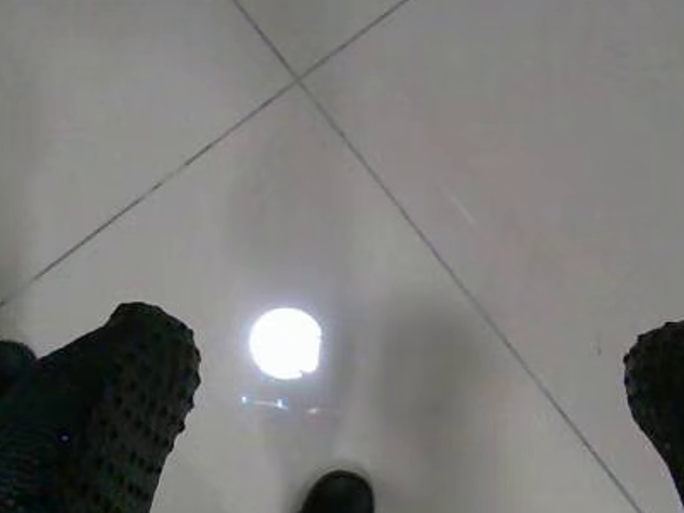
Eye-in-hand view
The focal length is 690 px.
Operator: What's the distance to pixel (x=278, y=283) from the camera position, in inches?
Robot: Looks like 24.6 inches.
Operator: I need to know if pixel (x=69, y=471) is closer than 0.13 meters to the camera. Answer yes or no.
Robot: yes
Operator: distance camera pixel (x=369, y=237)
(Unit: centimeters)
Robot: Somewhere near 62.9 centimeters.
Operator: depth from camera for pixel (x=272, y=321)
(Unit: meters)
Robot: I'd estimate 0.622 meters.
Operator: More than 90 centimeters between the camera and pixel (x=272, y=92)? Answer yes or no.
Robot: no
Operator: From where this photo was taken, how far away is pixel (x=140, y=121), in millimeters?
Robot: Around 640 millimeters.
